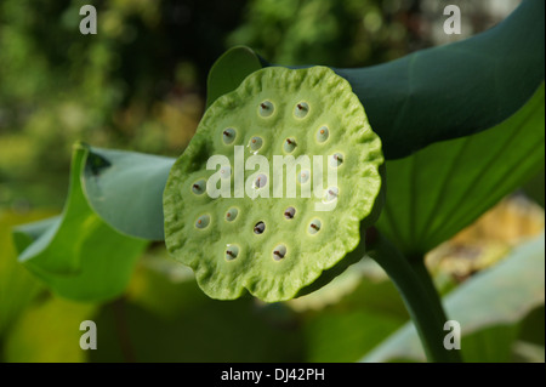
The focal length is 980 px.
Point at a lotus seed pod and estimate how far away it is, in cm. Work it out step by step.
Location: (261, 200)
Edge pixels: (210, 295), (343, 79)
Size in the image = sqrt((343 - 210)**2 + (295 - 79)**2) = 254 px
Real size ~ 10.0 cm
Depth = focal length * real size / size in the image = 980 * 10.0 / 254 = 38.6 cm
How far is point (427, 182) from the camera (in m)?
0.526
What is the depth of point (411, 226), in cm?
52.9
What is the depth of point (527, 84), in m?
0.484
